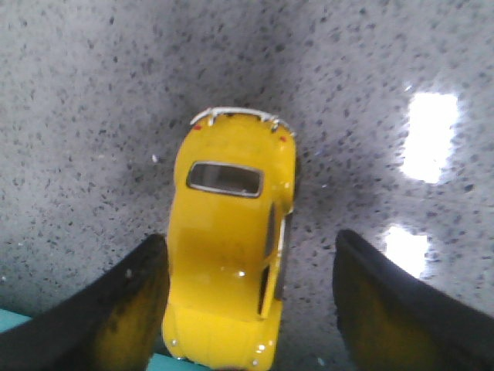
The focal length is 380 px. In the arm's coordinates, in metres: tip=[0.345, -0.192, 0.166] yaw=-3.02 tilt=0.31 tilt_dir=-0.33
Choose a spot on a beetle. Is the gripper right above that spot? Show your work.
Beetle: pixel (231, 239)
Going straight down, the gripper lands at: (248, 274)
Error right in the image ≈ -0.006 m
Error up in the image ≈ 0.010 m
Image right, in the arm's axes = (cos(yaw), sin(yaw)) = (cos(-3.02), sin(-3.02)) = (-0.993, -0.121)
Image up, in the arm's axes = (-sin(yaw), cos(yaw)) = (0.121, -0.993)
Move = error right · image right + error up · image up = -0.006 · (-0.993, -0.121) + 0.010 · (0.121, -0.993) = (0.007, -0.009) m
New position = tip + move = (0.345, -0.192) + (0.007, -0.009) = (0.352, -0.201) m
Length of the move = √(0.007² + (-0.009)²) = 0.011 m
Lined up (within 0.02 m)? 0.011 < 0.02, so yes
